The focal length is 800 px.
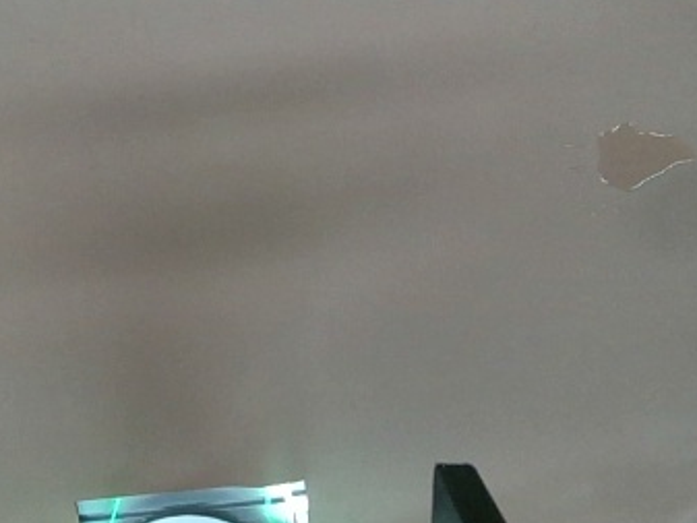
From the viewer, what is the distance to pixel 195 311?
24.16 inches

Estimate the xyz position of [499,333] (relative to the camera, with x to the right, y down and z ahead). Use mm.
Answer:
(117, 55, 659)

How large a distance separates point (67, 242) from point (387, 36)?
274 mm

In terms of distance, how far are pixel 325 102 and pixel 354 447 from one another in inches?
11.77

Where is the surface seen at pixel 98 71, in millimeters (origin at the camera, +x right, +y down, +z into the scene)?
(-170, -129, 520)

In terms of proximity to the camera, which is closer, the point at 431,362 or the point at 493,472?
the point at 431,362

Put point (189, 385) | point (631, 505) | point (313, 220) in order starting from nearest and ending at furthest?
point (313, 220), point (189, 385), point (631, 505)

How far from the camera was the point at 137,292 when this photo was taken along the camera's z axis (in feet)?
1.967

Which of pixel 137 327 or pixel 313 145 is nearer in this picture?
pixel 313 145

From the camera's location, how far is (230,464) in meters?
0.683

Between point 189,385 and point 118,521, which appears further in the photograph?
point 118,521

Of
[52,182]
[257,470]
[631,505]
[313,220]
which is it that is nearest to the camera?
[52,182]

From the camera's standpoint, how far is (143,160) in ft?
1.816

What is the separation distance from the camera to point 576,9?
549mm

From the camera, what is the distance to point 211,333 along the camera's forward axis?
24.57 inches

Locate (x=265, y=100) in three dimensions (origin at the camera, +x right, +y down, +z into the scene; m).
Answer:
(-0.057, -0.112, 0.547)

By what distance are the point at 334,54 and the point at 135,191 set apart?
0.171 metres

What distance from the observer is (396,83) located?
555 mm

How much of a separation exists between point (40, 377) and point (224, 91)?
0.899 ft

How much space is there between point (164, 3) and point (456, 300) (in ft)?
1.029

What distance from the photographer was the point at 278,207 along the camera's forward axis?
0.585m

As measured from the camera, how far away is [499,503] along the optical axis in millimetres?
738

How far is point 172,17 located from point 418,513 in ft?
1.550
